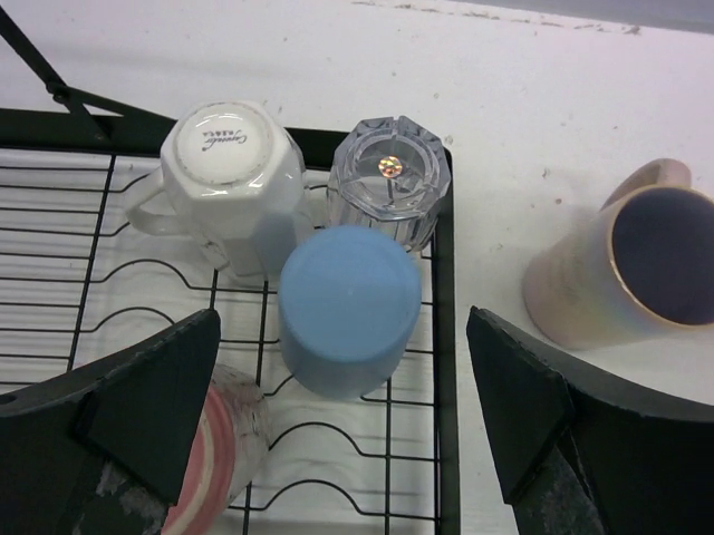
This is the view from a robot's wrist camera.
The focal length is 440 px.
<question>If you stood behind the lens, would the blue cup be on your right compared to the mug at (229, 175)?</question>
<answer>yes</answer>
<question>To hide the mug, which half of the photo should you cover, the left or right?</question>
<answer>left</answer>
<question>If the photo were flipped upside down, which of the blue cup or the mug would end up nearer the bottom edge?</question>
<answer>the mug</answer>
